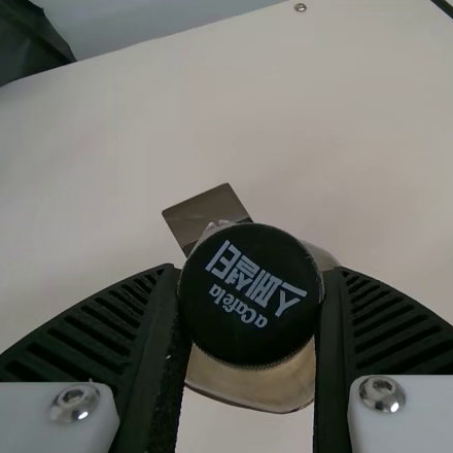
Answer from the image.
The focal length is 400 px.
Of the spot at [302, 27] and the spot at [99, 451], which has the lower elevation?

The spot at [302, 27].

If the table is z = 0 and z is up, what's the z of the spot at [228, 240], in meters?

About 0.19m.

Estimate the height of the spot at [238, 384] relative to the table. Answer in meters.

About 0.16m.

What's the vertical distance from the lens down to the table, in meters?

About 0.29m.

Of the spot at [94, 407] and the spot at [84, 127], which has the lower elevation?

The spot at [84, 127].

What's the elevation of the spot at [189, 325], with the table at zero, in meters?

About 0.18m.

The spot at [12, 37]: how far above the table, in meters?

About 0.04m.

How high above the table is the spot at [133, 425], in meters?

About 0.21m.

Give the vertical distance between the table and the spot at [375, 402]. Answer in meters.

About 0.22m.

